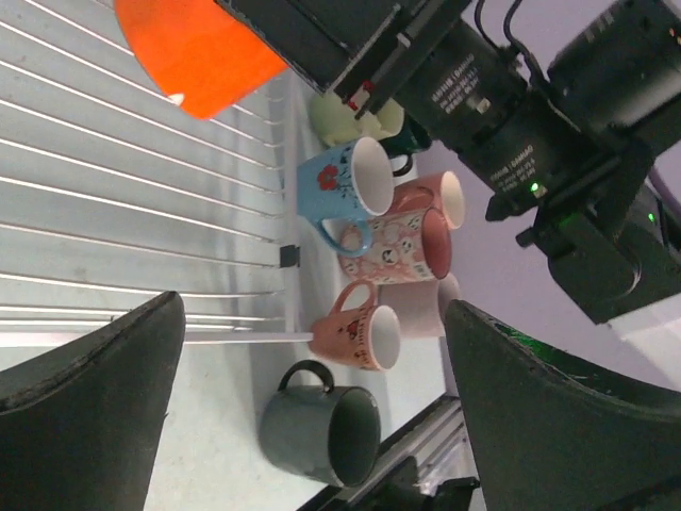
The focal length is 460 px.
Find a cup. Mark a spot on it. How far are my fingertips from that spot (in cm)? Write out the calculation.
Where the fingertips would meet: pixel (312, 311), depth ≈ 14.9 cm
Cup: pixel (356, 335), depth ≈ 46.9 cm
Forward = object depth − fingertip depth = 46.9 − 14.9 = 32.0 cm
Right of the fingertips ≈ 4.2 cm
Down from the fingertips ≈ 6.3 cm
Straight-line distance = √(forward² + right² + down²) = √(32.0² + 4.2² + 6.3²) = 32.9 cm
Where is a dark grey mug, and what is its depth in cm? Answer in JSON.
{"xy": [319, 431], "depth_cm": 39.7}
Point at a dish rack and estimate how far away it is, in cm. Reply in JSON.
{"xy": [65, 201], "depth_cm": 32.5}
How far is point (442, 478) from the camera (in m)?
0.743
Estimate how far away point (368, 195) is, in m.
0.501
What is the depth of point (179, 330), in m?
0.146
